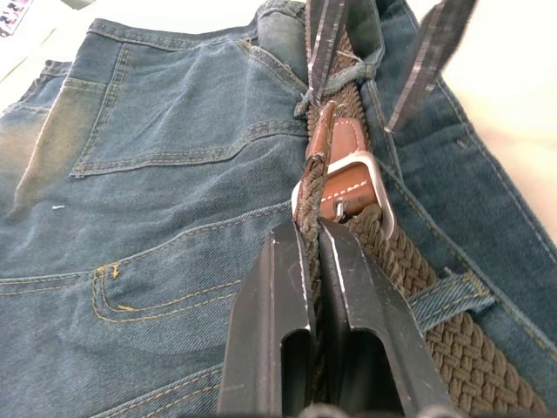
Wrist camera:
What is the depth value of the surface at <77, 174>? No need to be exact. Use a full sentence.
Looking through the camera, the surface at <77, 174> is about 0.26 m away.

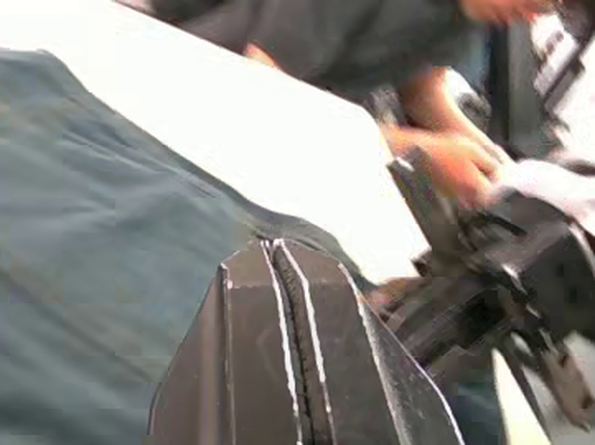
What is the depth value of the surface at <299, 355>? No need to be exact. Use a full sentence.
Looking through the camera, the surface at <299, 355> is about 0.07 m away.

